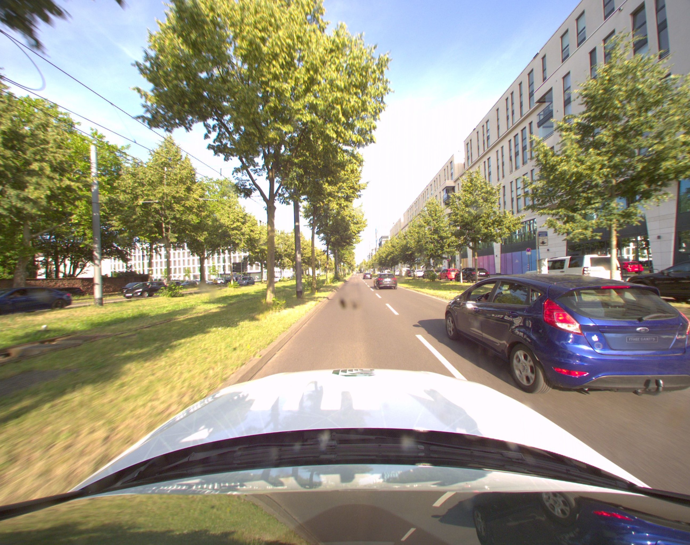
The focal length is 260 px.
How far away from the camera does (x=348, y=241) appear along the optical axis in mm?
27232

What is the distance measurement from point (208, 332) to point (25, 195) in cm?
1079

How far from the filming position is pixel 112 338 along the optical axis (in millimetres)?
5999

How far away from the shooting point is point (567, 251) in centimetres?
2671

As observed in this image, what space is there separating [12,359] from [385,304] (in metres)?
10.7

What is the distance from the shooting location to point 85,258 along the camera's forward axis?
3443 centimetres

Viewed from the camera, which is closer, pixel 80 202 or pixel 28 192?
pixel 28 192

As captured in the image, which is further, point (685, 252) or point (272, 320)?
point (685, 252)

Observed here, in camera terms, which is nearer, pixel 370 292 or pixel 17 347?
pixel 17 347

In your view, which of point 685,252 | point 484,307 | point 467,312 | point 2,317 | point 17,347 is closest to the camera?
point 484,307

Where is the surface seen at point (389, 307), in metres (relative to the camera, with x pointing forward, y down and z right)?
(10.85, 1.51, 1.68)

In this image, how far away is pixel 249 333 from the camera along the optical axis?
623 centimetres

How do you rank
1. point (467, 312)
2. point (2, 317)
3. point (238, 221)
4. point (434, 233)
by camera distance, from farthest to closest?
point (238, 221) > point (434, 233) > point (2, 317) > point (467, 312)

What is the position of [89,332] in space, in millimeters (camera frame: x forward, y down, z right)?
(7051, 1662, -7103)

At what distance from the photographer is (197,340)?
18.7ft

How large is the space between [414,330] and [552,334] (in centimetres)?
384

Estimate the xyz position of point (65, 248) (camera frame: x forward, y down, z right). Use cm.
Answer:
(3560, -311, -3918)

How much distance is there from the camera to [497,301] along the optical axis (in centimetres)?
437

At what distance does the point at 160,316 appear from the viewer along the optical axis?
369 inches

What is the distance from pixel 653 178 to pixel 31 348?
17893 millimetres

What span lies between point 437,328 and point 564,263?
36.8 feet

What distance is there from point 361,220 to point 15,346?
82.0ft

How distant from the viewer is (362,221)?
28.2 metres
